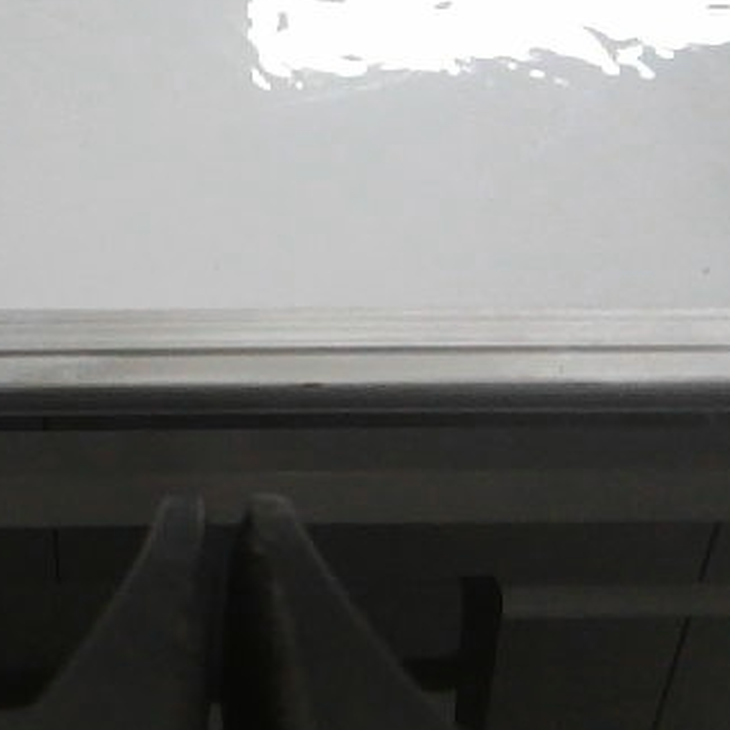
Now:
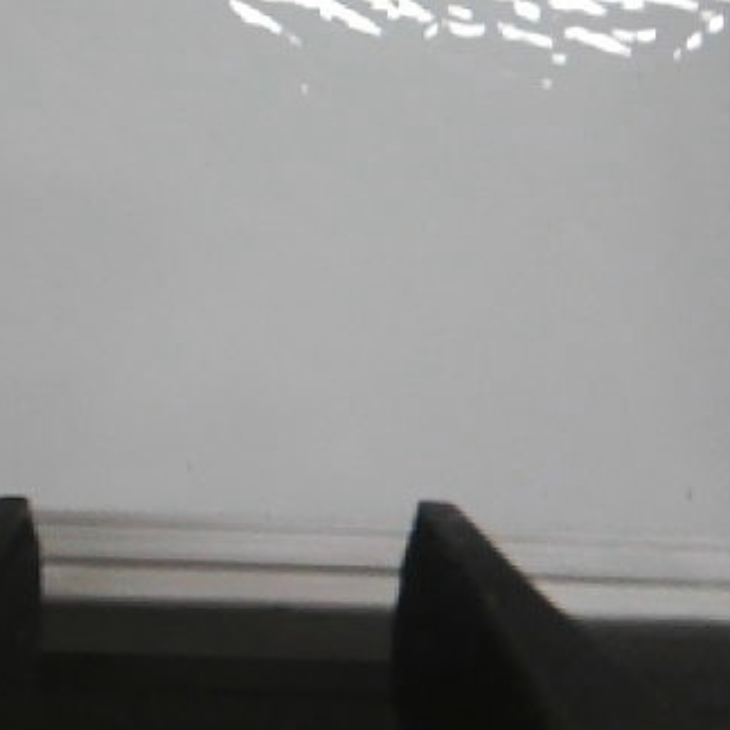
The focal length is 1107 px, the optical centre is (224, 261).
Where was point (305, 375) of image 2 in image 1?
[322, 179]
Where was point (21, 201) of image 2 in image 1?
[45, 35]
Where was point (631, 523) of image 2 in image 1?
[651, 302]
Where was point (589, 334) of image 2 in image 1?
[595, 127]
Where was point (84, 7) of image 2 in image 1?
out of view
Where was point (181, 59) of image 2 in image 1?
out of view
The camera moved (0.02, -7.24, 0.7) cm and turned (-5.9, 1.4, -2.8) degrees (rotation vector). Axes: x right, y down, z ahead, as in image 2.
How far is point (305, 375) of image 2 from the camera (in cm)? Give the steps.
Match in image 1: (322, 179)
Lens distortion: small
Corrected for the turn = (322, 179) rotated by (5.9, -1.4, 2.8) degrees = (303, 68)
Parallax in y = 68 − 375 = -307 px
Pixels from centre = 68 − 261 = -193 px
Depth = (focal length × move down − pixels from centre × move ahead) ÷ parallax = (1107 × (-7.24) − (-193) × 0.7) ÷ (-307) = (-8014.68 − (-135.1)) ÷ (-307) = -7879.58 ÷ (-307) = 25.7 cm
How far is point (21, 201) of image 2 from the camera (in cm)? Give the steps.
Match in image 1: (45, 35)
Lens distortion: small
Corrected for the turn = (45, 35) rotated by (5.9, -1.4, 2.8) degrees = (26, -97)
Parallax in y = -97 − 201 = -298 px
Pixels from centre = -97 − 261 = -358 px
Depth = (focal length × move down − pixels from centre × move ahead) ÷ parallax = (1107 × (-7.24) − (-358) × 0.7) ÷ (-298) = (-8014.68 − (-250.6)) ÷ (-298) = -7764.08 ÷ (-298) = 26.1 cm
